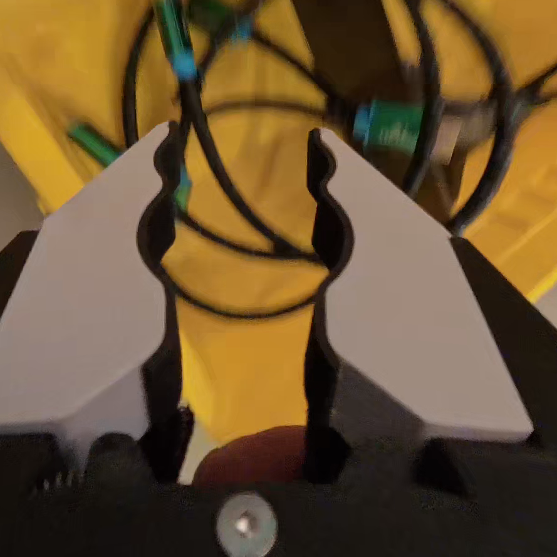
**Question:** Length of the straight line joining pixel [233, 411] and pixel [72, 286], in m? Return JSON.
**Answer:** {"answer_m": 0.199}

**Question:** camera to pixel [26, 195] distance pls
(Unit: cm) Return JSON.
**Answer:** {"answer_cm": 22.7}

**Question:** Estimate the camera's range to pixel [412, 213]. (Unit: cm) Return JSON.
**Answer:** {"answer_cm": 10.0}

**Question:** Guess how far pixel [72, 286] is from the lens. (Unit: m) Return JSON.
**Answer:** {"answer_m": 0.081}

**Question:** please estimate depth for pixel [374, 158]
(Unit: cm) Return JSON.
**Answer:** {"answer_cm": 22.2}

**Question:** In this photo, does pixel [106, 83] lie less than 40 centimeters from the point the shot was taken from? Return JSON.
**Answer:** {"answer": true}

